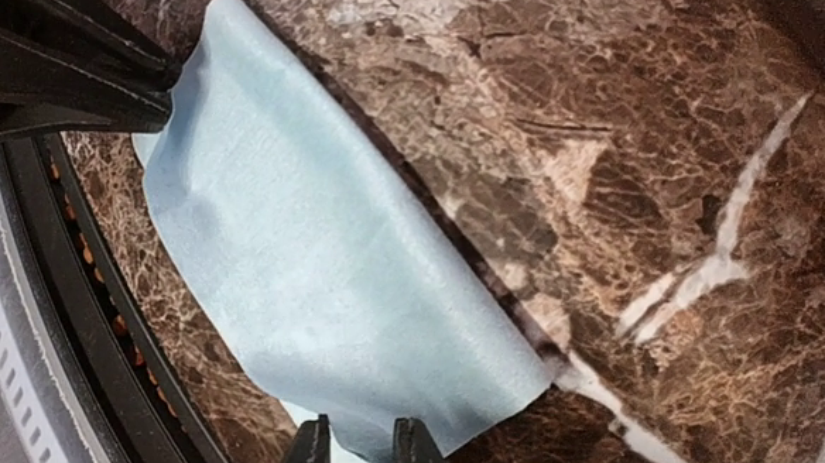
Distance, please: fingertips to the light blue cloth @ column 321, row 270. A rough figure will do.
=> 4 cm
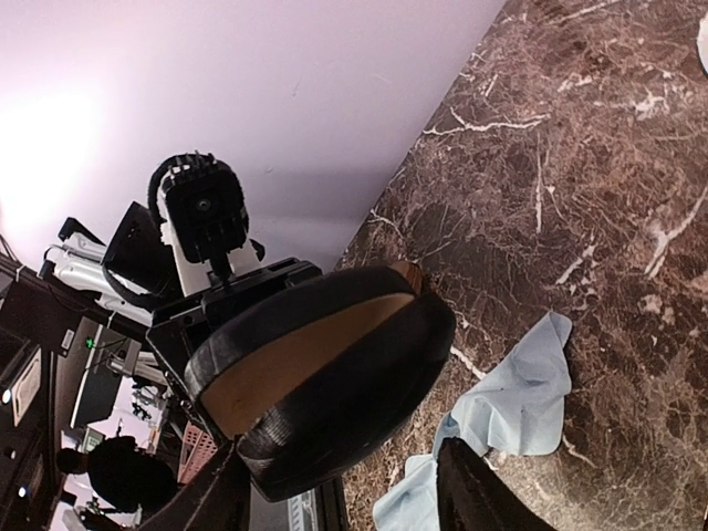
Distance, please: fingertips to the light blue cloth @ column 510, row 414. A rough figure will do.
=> 17 cm
